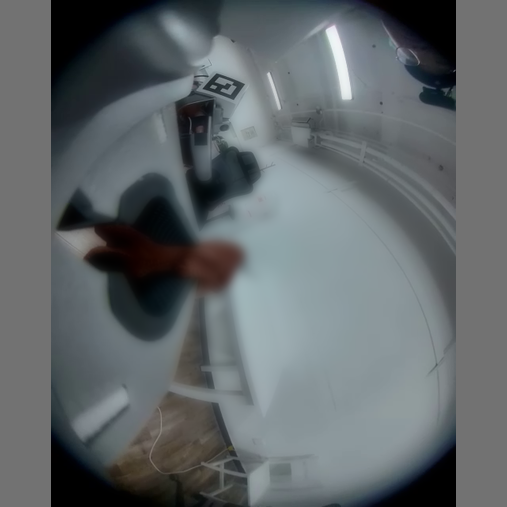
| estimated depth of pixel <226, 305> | 55 centimeters |
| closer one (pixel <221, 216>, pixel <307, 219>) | Pixel <221, 216> |
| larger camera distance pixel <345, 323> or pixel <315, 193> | Pixel <315, 193> |
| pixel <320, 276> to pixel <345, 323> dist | 50 centimeters |
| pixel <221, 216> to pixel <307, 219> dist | 110 centimeters |
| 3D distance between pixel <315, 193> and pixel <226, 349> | 242 centimeters |
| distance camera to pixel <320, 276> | 109 centimeters |
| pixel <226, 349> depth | 95 centimeters |
